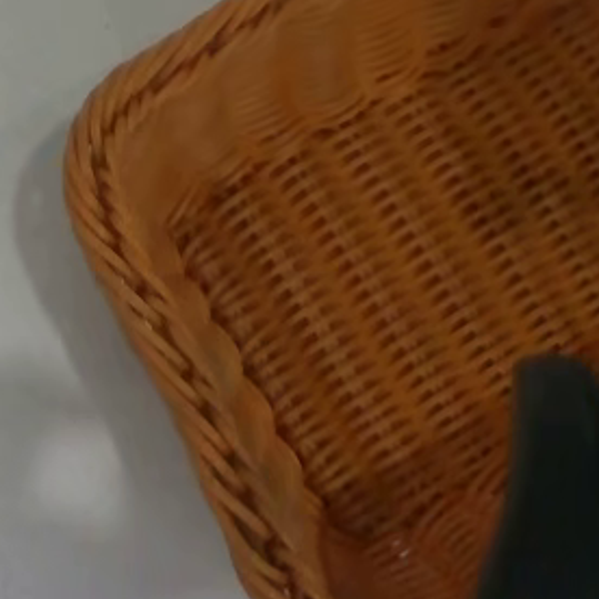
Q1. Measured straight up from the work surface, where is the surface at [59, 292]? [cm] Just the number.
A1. 0.0

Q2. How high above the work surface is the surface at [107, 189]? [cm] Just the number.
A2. 9.5

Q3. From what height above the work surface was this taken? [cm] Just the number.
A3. 43.4

